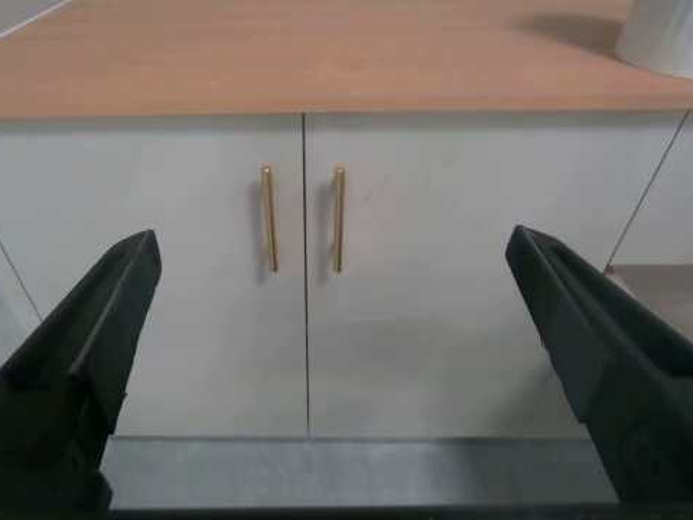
From the viewpoint of this shot, is point (223,400) under 1000 millimetres away? Answer in JSON. -> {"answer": true}
What is the depth value of point (624,94)? [millimetres] Answer in JSON. -> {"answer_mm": 498}
Which is closer to where the photo was taken from, point (126,65) or point (331,305)? Answer in JSON. -> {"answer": "point (126,65)"}
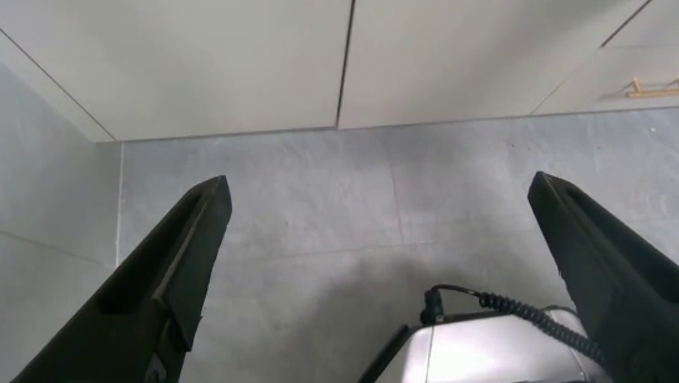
From the viewpoint of this shot, is point (271,8) under 340 millimetres away? Answer in JSON. -> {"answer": false}
What is the depth value of point (261,224)? [millimetres] Answer in JSON. -> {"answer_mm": 823}
Which is closer to where the photo was taken from, point (96,162) or point (89,67)? Answer in JSON. -> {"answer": "point (89,67)"}
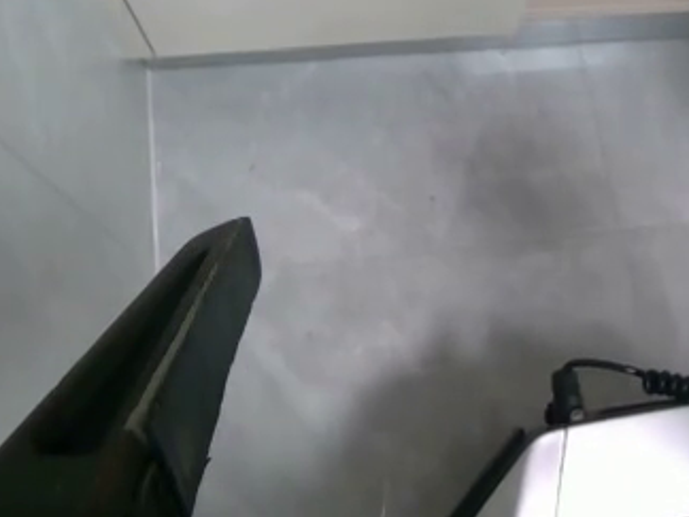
From the viewpoint of this shot, is point (651,224) under 2000 millimetres away? Answer in JSON. -> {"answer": true}
What is the depth value of point (447,415)? [millimetres] Answer in JSON. -> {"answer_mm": 775}
Which is closer to where the photo was taken from, point (349,377) or point (553,475)? Answer in JSON. -> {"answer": "point (553,475)"}
